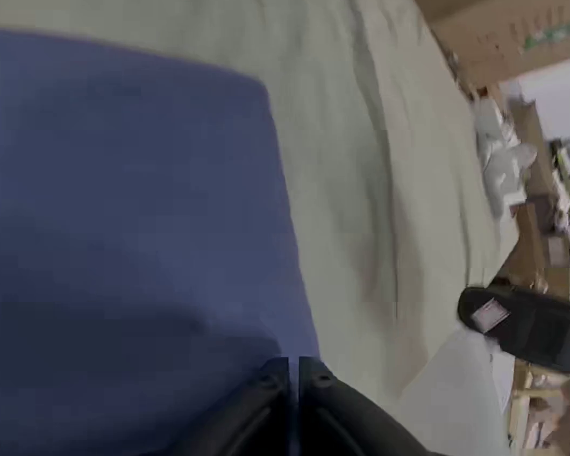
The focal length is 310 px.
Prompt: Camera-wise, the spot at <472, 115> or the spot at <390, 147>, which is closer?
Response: the spot at <390, 147>

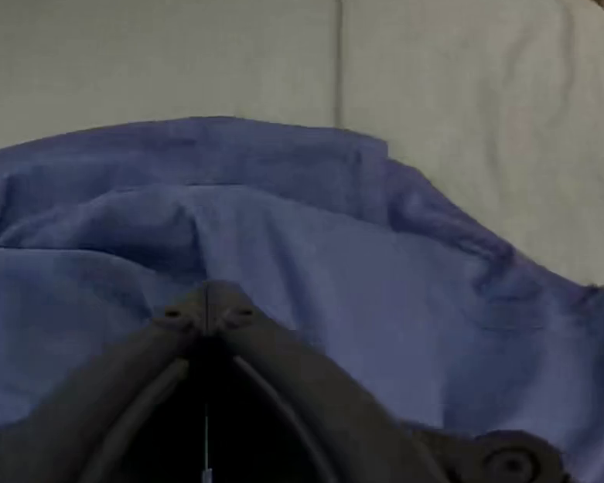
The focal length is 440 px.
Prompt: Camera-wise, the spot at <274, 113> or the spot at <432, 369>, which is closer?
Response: the spot at <432, 369>

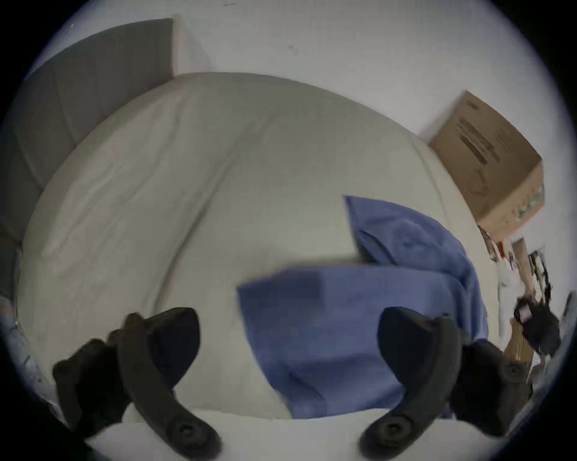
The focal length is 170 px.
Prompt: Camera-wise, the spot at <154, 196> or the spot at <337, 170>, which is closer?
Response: the spot at <154, 196>

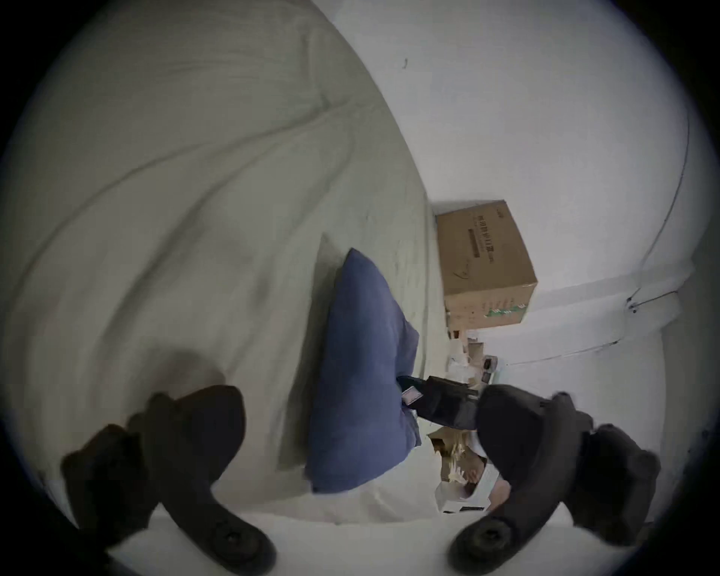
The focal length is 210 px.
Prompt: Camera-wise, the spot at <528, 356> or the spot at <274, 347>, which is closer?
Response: the spot at <274, 347>

